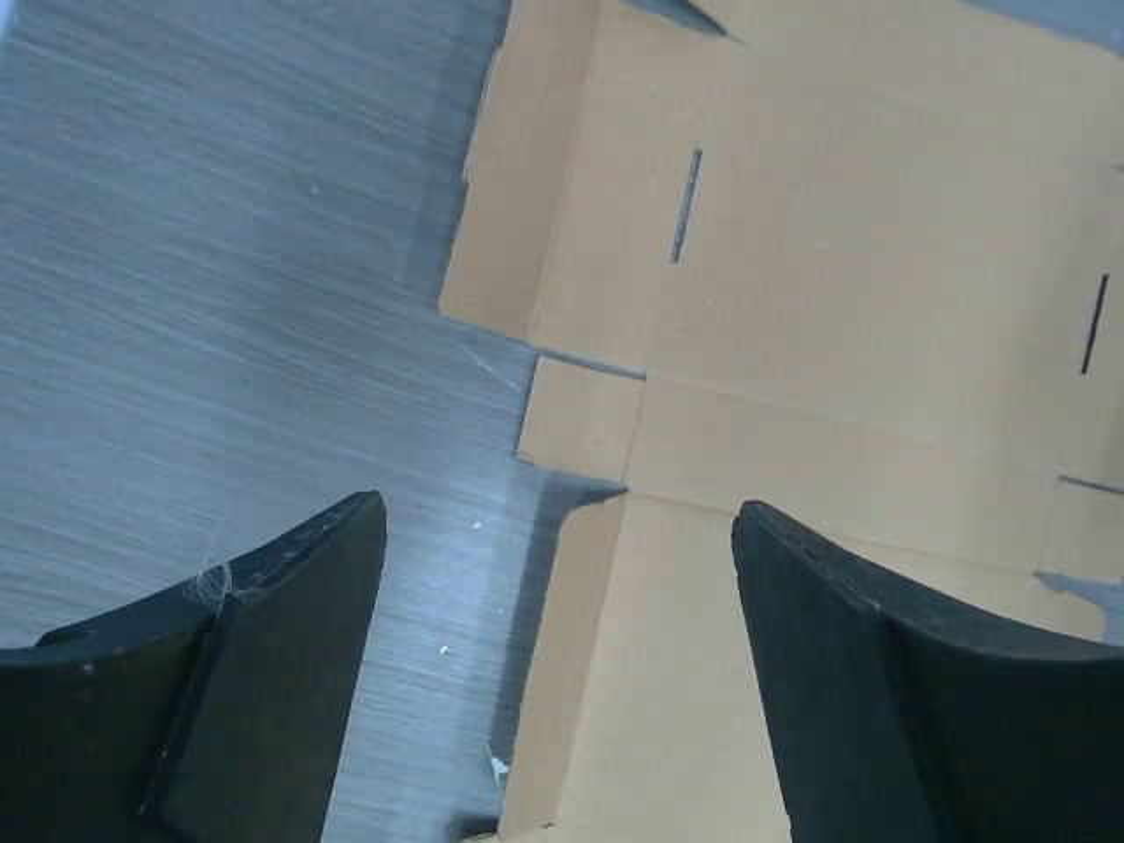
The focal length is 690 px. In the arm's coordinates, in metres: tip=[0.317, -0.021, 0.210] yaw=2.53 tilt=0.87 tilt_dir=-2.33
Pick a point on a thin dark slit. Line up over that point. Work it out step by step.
Thin dark slit: at (1098, 308)
Going straight down, the gripper lands at: (489, 449)
Error right in the picture ≈ 0.353 m
Error up in the picture ≈ 0.082 m
Picture right, in the arm's axes = (cos(yaw), sin(yaw)) = (cos(2.53), sin(2.53)) = (-0.819, 0.574)
Picture up, in the arm's axes = (-sin(yaw), cos(yaw)) = (-0.574, -0.819)
Move = error right × picture right + error up × picture up = 0.353 × (-0.819, 0.574) + 0.082 × (-0.574, -0.819) = (-0.336, 0.135) m
Goal = tip + move = (0.317, -0.021) + (-0.336, 0.135) = (-0.019, 0.114) m
Distance to move = √((-0.336)² + 0.135²) = 0.362 m
Already lined up (within 0.02 m)? 0.362 ≥ 0.02, so no
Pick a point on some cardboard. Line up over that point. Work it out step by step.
Cardboard: at (852, 311)
Going straight down, the gripper lands at: (489, 449)
Error right in the picture ≈ 0.195 m
Error up in the picture ≈ 0.075 m
Picture right, in the arm's axes = (cos(yaw), sin(yaw)) = (cos(2.53), sin(2.53)) = (-0.819, 0.574)
Picture up, in the arm's axes = (-sin(yaw), cos(yaw)) = (-0.574, -0.819)
Move = error right × picture right + error up × picture up = 0.195 × (-0.819, 0.574) + 0.075 × (-0.574, -0.819) = (-0.203, 0.051) m
Goal = tip + move = (0.317, -0.021) + (-0.203, 0.051) = (0.114, 0.030) m
Distance to move = √((-0.203)² + 0.051²) = 0.209 m
Already lined up (within 0.02 m)? 0.209 ≥ 0.02, so no
